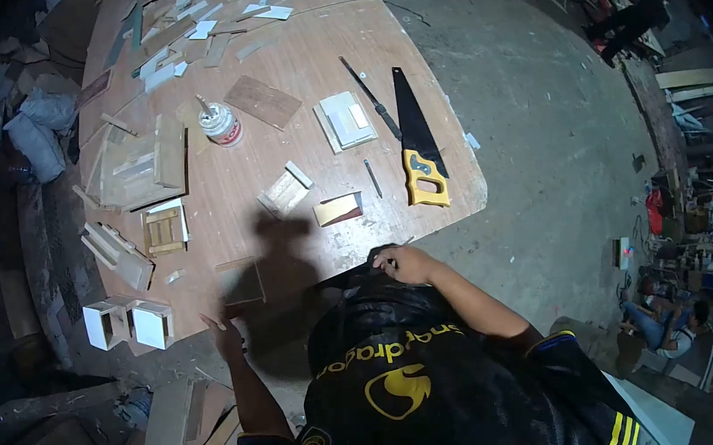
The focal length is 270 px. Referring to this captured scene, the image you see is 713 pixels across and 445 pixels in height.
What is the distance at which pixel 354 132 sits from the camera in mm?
618

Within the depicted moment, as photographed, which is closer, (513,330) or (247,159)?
(513,330)

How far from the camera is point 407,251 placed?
20.69 inches

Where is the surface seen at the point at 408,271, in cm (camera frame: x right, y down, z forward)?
(9.9, 9.3, 50.3)

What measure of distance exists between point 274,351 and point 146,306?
91.3cm

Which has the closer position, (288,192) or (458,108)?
(288,192)

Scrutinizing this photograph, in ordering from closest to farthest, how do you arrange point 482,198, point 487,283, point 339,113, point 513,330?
point 513,330 < point 339,113 < point 482,198 < point 487,283

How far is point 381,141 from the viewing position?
67.5 cm

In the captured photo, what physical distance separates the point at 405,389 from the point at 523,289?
1726mm

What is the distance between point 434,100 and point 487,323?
0.590 meters

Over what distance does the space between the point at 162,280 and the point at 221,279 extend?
213 millimetres

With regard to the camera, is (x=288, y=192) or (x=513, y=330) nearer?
(x=513, y=330)

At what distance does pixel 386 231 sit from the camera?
2.191ft

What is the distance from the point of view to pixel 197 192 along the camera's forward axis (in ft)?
2.069

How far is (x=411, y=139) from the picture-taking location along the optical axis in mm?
659

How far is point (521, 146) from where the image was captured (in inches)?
60.89

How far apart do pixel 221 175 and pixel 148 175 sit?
21.0 centimetres

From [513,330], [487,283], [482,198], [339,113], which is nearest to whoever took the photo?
[513,330]

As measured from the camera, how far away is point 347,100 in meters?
0.624

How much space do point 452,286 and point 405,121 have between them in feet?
1.440

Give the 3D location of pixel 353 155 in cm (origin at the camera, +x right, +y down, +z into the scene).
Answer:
(-0.7, -16.7, 66.4)

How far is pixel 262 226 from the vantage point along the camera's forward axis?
0.650 meters

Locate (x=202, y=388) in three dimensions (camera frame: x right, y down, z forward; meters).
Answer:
(-0.926, 0.960, 1.180)
